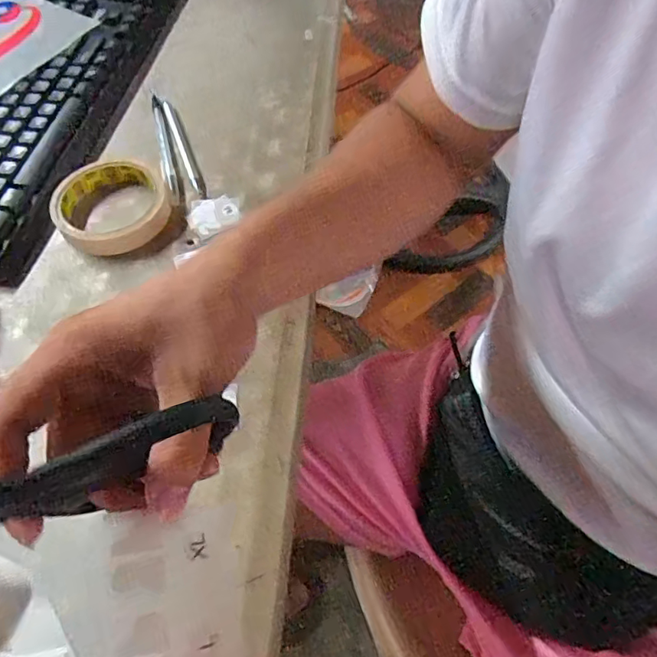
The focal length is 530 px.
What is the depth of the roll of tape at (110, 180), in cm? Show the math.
Opposite edges: (49, 208), (172, 208)
Real size across the view ≈ 10.4 cm
Size in pixels = 172 − 49 = 123 px
Depth = focal length × real size / size in pixels = 530 × 10.4 / 123 = 44.8 cm
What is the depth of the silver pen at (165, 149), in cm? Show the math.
Opposite edges: (154, 94), (177, 205)
Real size across the view ≈ 10.5 cm
Size in pixels = √((177 − 154)² + (205 − 94)²) = 113 px
Depth = focal length × real size / size in pixels = 530 × 10.5 / 113 = 49.2 cm
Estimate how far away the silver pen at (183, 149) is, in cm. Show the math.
Opposite edges: (166, 100), (203, 199)
Real size across the view ≈ 9.9 cm
Size in pixels = √((203 − 166)² + (199 − 100)²) = 106 px
Depth = focal length × real size / size in pixels = 530 × 9.9 / 106 = 49.5 cm
